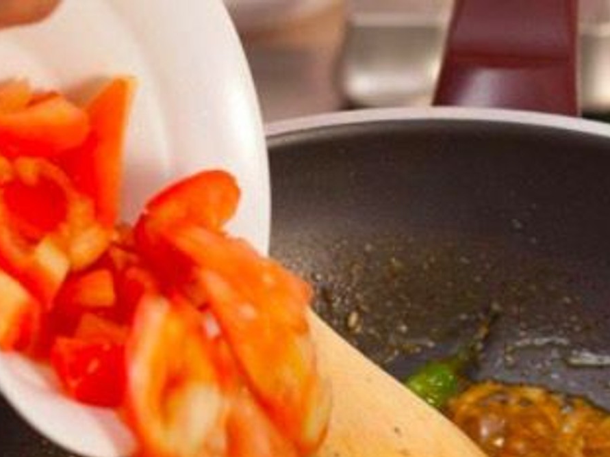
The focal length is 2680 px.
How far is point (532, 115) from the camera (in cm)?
76.1
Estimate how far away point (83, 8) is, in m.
0.663
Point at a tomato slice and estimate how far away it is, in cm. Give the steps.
Pixel: (260, 325)
Endpoints: (200, 226), (320, 440)
Apparent size = sqrt((320 - 200)^2 + (440 - 226)^2) = 245 px
Real size: about 5.8 cm
Distance from the camera = focal length * real size / apparent size = 2680 * 5.8 / 245 = 63.4 cm
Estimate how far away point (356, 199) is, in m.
0.779
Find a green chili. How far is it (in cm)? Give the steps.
Pixel: (451, 367)
Endpoints: (422, 398), (498, 308)
Apparent size = sqrt((498 - 422)^2 + (398 - 308)^2) = 118 px
Real size: about 3.5 cm
Distance from the camera = focal length * real size / apparent size = 2680 * 3.5 / 118 = 79.5 cm
